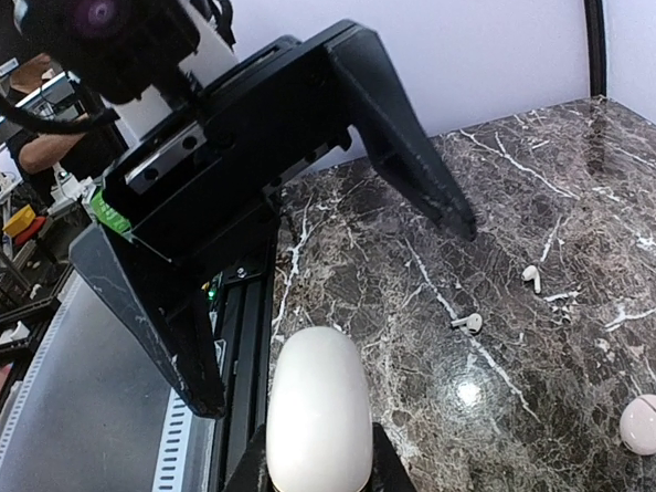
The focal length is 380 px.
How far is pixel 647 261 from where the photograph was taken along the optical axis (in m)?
0.317

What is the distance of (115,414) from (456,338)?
411mm

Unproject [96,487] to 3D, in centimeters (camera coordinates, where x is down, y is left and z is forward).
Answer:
(27.4, 26.1, 31.3)

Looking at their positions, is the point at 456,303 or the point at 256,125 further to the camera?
the point at 456,303

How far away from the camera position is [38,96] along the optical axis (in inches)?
25.90

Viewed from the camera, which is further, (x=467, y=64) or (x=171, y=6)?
(x=467, y=64)

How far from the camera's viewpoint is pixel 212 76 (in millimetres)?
135

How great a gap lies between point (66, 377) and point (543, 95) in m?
1.031

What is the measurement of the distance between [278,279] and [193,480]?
10.87 inches

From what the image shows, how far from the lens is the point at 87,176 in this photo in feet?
3.830

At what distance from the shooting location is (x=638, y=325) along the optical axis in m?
0.274

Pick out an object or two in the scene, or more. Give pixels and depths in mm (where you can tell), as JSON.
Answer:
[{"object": "small round pinkish case", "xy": [646, 424]}, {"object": "closed white oval charging case", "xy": [319, 415], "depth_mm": 70}]

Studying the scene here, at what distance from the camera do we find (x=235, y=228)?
0.161 metres

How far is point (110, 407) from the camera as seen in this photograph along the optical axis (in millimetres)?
401

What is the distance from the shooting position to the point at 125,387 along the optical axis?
421 mm

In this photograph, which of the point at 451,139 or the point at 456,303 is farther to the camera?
the point at 451,139

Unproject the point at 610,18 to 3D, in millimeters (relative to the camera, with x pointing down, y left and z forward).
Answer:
(-454, -569, 517)

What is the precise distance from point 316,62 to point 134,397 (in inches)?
17.56
